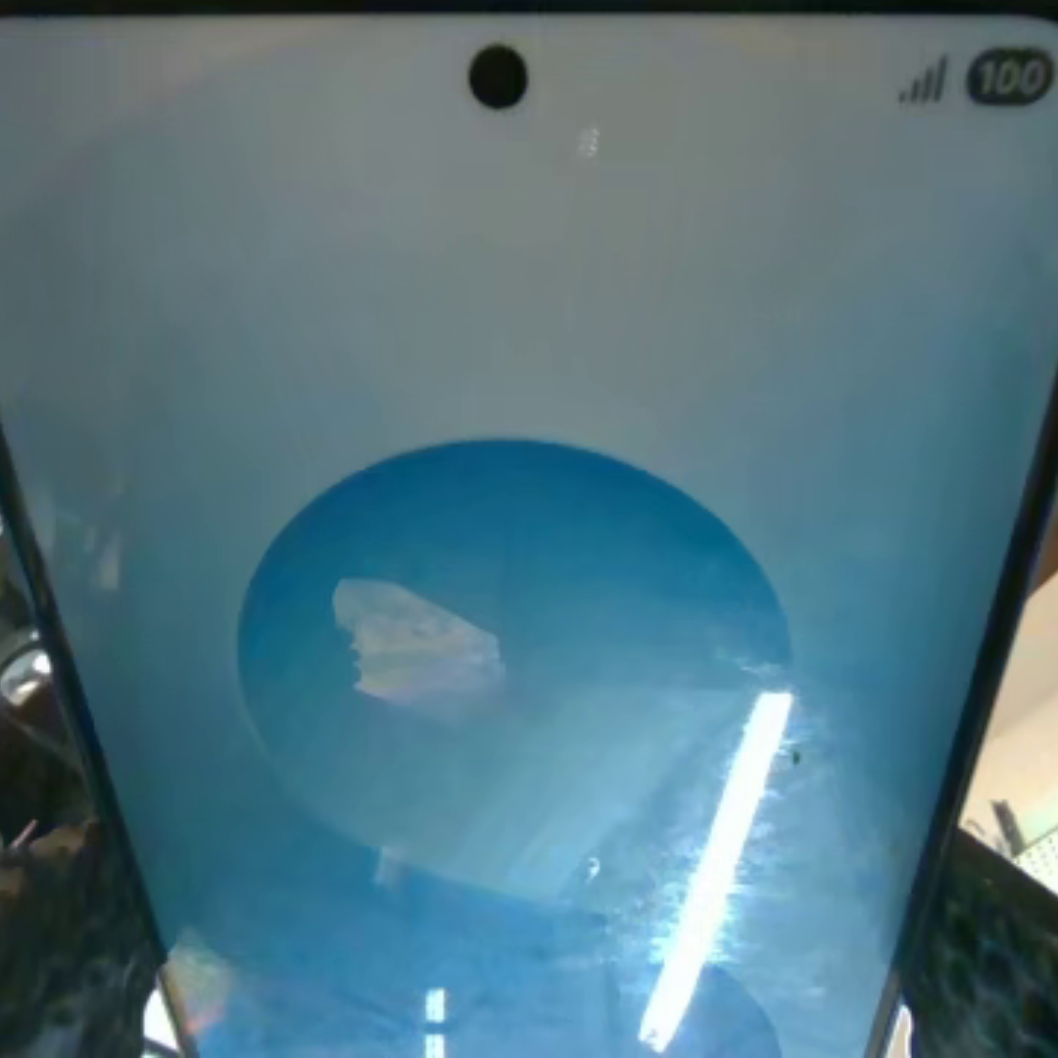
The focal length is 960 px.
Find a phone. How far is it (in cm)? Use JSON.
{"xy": [524, 336], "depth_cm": 6.3}
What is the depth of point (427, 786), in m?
0.081
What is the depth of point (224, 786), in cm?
8.2
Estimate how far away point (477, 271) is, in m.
0.061
